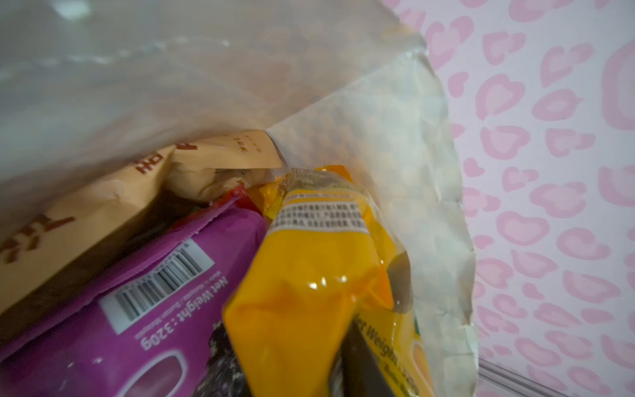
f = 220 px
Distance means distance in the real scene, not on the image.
| the point at (x=389, y=366) to the point at (x=116, y=318) dist | 10.8 cm |
| the point at (x=127, y=63) depth | 6.3 cm |
| the point at (x=116, y=318) range from camera | 9.2 cm |
| depth to the point at (x=389, y=366) | 6.5 cm |
| the point at (x=480, y=98) camera distance | 37.3 cm |
